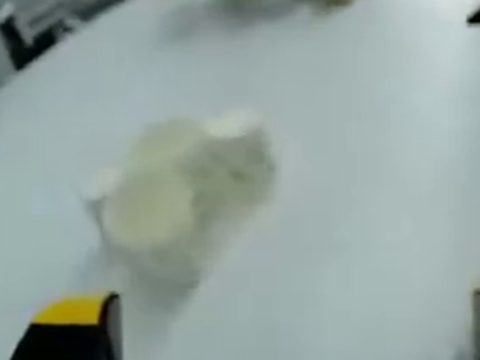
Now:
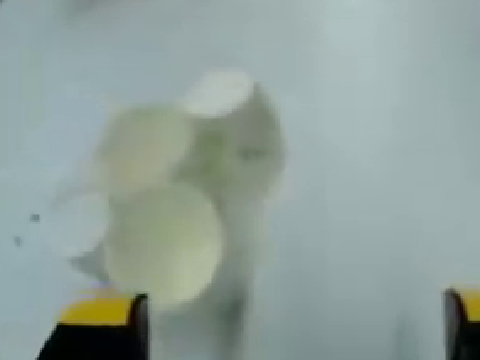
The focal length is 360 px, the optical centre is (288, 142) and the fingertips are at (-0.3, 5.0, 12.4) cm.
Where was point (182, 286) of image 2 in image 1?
[146, 234]
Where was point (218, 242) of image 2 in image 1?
[183, 218]
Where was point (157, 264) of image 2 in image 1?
[138, 218]
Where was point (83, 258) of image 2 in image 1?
[93, 201]
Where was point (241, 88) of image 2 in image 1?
[246, 123]
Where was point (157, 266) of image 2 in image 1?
[137, 219]
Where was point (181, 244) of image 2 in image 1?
[158, 210]
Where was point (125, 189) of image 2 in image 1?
[138, 166]
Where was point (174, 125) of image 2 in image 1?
[190, 135]
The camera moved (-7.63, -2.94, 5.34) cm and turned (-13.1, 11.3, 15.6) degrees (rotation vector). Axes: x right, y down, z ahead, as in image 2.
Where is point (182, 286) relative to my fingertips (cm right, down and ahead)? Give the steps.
In image 1: (146, 234)
Lens distortion: noticeable, but triangulation still works here
Without the rotation = (146, 234) rotated by (13.1, -11.3, -15.6) degrees = (87, 201)
Disparity in x = 87 - 182 = -95 px
Pixels from centre = 87 - 288 = -201 px
Depth = (focal length × move right - pixels from centre × move ahead) / disparity = (360 × (-7.63) - (-201) × 5.34) / (-95) = (-2746.8 - (-1073.34)) / (-95) = -1673.46 / (-95) = 17.6 cm
Right of the camera ≈ -5.7 cm
Down from the camera ≈ 7.8 cm
From the fingertips = (right, down, depth) - fingertips = (-5.7, 7.8, 17.6) - (-0.3, 5.0, 12.4) = (-5.4, 2.8, 5.2) cm
Between the fingers? no
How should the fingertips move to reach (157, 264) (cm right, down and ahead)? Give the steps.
In image 1: (138, 218)
Lens distortion: noticeable, but triangulation still works here
Without the rotation = (138, 218) rotated by (13.1, -11.3, -15.6) degrees = (72, 189)
Disparity in x = 72 - 157 = -85 px
Pixels from centre = 72 - 288 = -216 px
Depth = (focal length × move right - pixels from centre × move ahead) / disparity = (360 × (-7.63) - (-216) × 5.34) / (-85) = (-2746.8 - (-1153.44)) / (-85) = -1593.36 / (-85) = 18.7 cm
Right of the camera ≈ -7.5 cm
Down from the camera ≈ 7.0 cm
From the fingertips = (right, down, depth) - fingertips = (-7.5, 7.0, 18.7) - (-0.3, 5.0, 12.4) = (-7.2, 2.0, 6.3) cm
Between the fingers? no
